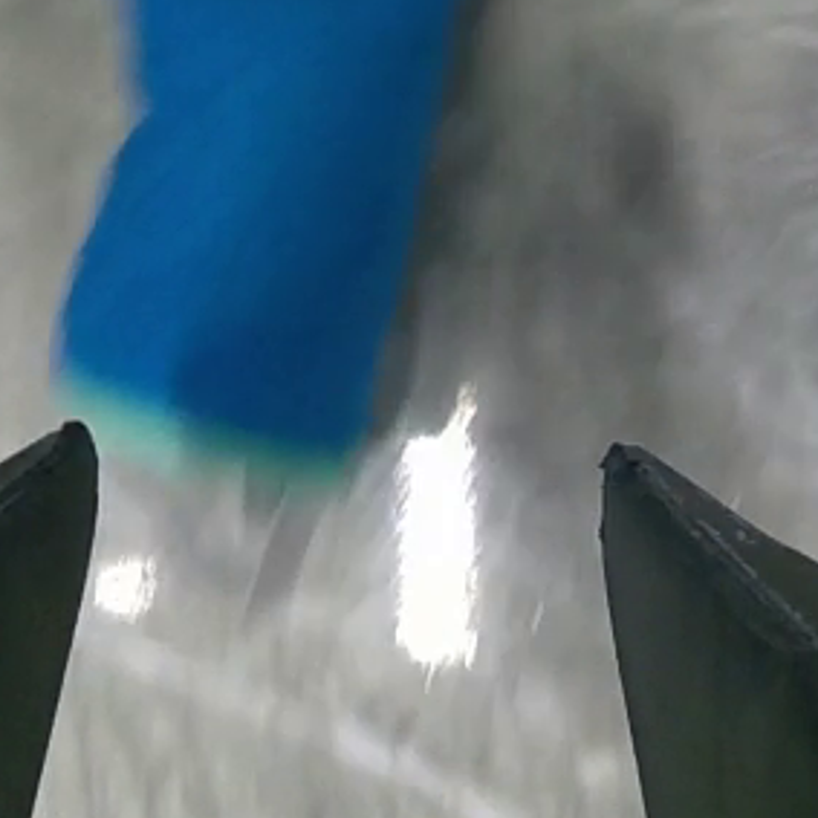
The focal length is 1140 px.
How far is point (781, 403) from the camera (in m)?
0.21
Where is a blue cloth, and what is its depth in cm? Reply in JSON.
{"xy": [244, 252], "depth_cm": 18.8}
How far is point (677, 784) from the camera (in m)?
0.11
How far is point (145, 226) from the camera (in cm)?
19.2
